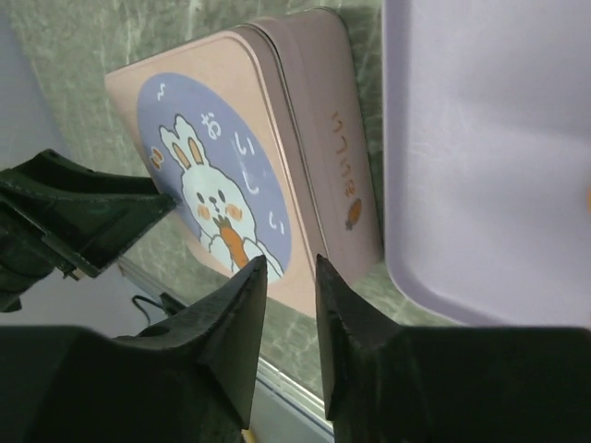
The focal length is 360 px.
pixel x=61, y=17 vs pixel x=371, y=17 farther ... pixel x=61, y=17
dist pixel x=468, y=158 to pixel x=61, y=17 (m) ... 0.481
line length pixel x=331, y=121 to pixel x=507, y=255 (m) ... 0.124
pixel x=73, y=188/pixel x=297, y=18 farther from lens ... pixel x=73, y=188
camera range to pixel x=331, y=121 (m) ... 0.202
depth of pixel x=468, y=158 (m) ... 0.190
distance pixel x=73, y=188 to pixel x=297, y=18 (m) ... 0.256
